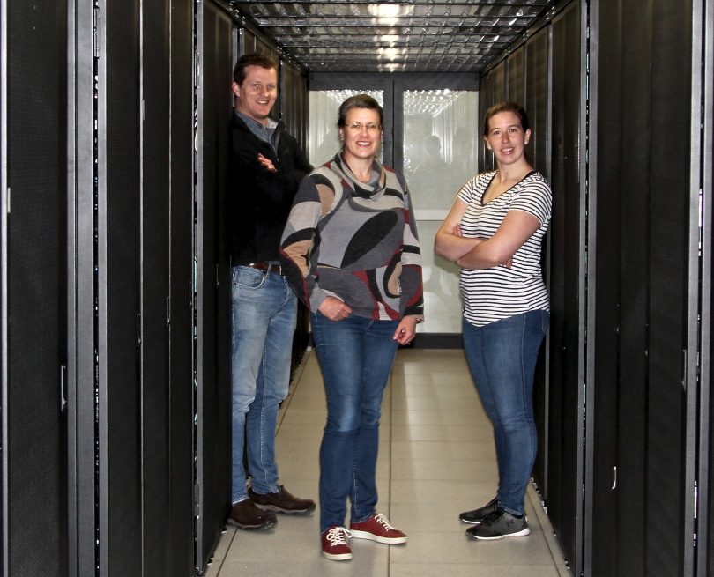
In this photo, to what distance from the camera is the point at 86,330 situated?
2.11 meters

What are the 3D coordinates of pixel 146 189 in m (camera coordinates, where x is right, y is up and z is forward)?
(-0.56, 0.26, 2.54)

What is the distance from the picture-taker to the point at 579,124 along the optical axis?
3.28 meters

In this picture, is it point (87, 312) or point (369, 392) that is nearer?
point (87, 312)

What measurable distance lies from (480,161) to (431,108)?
82 cm

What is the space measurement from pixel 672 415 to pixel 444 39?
390 centimetres

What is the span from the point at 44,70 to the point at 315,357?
6.21m

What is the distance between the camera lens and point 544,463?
4184 millimetres

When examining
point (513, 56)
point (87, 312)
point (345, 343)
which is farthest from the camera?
point (513, 56)

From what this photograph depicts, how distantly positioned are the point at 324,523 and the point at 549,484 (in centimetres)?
102

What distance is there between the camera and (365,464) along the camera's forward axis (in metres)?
3.70

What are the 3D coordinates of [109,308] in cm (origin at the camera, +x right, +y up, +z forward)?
(-56, -5, 219)

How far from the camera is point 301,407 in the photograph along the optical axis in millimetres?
6078

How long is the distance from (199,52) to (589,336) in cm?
164

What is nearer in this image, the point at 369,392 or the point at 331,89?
the point at 369,392

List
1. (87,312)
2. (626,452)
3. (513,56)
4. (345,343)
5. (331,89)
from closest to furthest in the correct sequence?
(87,312)
(626,452)
(345,343)
(513,56)
(331,89)

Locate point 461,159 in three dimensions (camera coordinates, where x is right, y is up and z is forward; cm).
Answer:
(87, 108, 803)

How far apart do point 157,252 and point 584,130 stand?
4.98ft

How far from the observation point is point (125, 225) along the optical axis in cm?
231

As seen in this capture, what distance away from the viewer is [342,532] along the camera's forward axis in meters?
3.62

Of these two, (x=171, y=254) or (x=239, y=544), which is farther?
(x=239, y=544)

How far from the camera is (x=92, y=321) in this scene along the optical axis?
6.89 ft

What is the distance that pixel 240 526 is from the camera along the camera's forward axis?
12.8 ft
